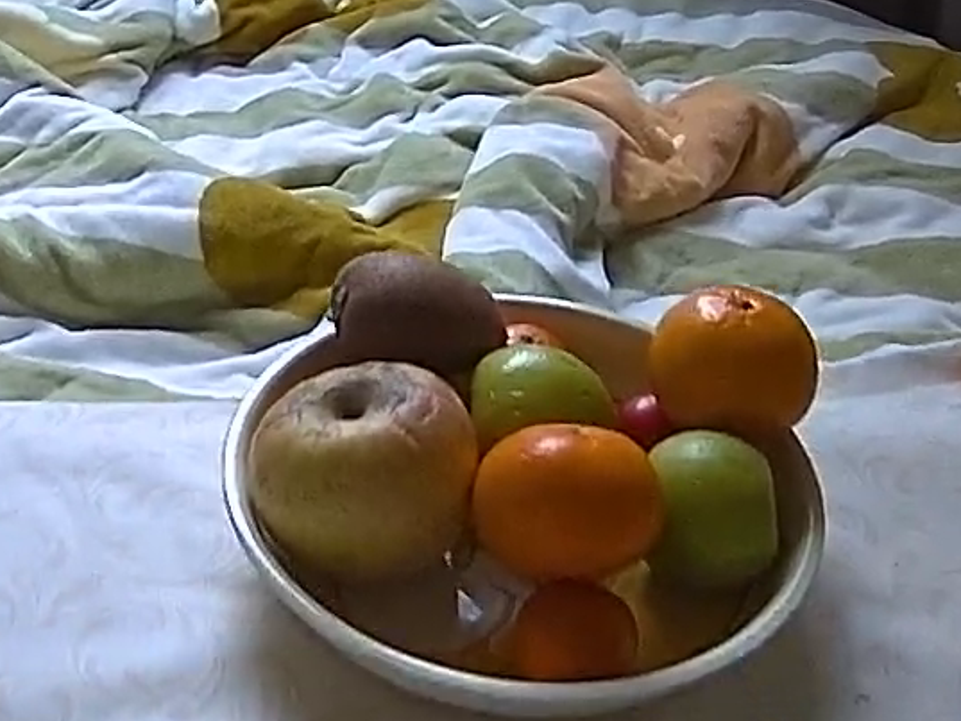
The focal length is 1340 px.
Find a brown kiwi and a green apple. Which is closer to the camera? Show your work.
Brown kiwi: pixel (396, 306), depth ~ 44.7 cm
Green apple: pixel (714, 483), depth ~ 39.4 cm
Compare the depths: 39.4 < 44.7
Closer: green apple
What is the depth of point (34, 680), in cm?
39.7
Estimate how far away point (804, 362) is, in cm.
41.7
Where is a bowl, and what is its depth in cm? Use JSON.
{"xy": [804, 517], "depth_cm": 40.7}
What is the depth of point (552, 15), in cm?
123.5
